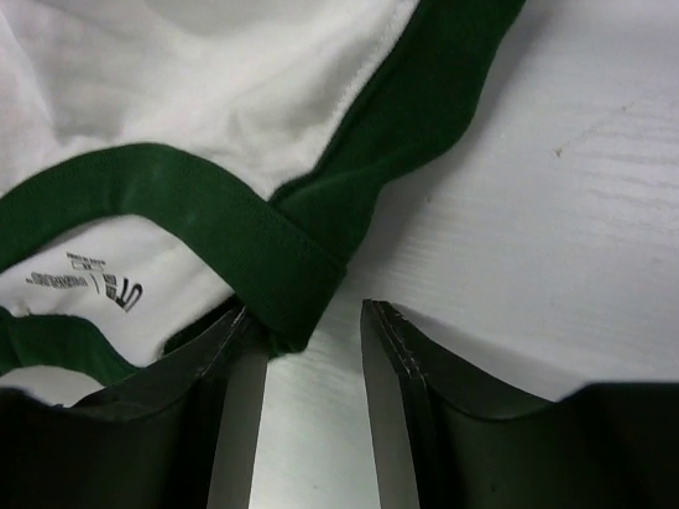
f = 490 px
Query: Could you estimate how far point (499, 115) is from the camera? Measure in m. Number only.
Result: 0.131
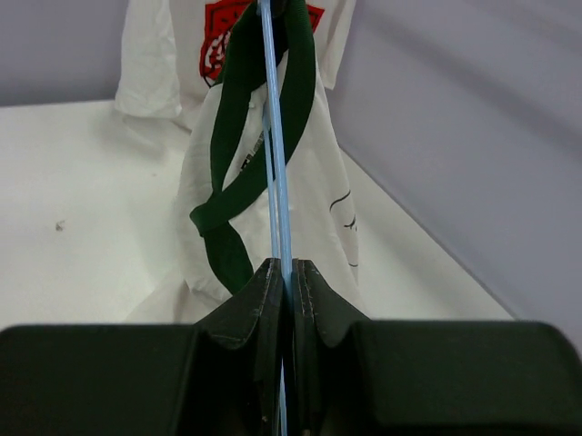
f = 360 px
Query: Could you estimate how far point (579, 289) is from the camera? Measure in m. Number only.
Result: 0.540
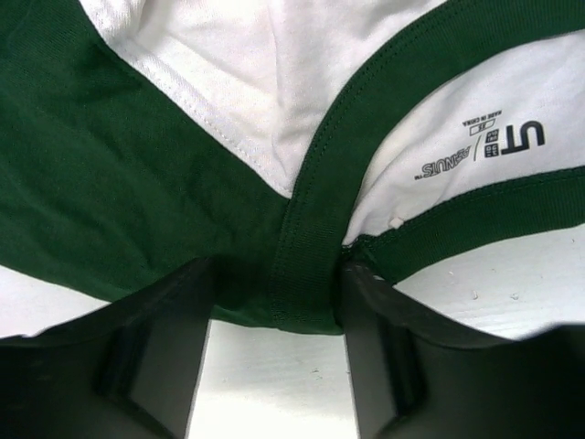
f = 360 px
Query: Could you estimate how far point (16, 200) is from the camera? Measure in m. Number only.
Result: 0.153
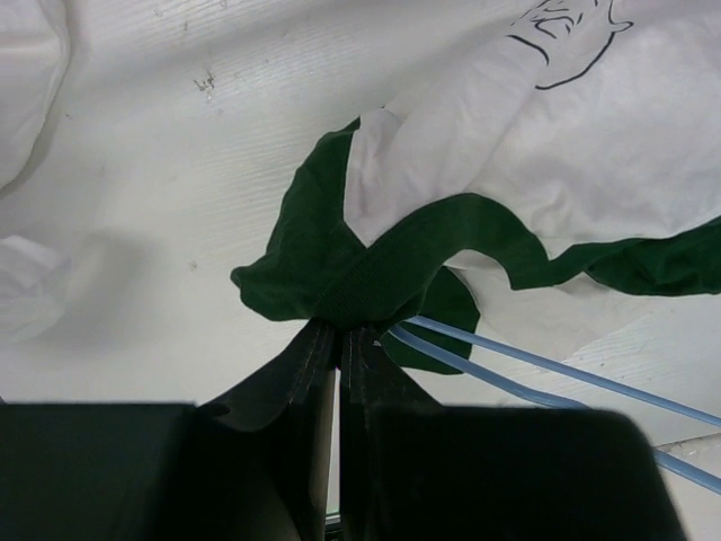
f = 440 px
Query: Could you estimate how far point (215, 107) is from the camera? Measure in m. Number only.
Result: 0.309
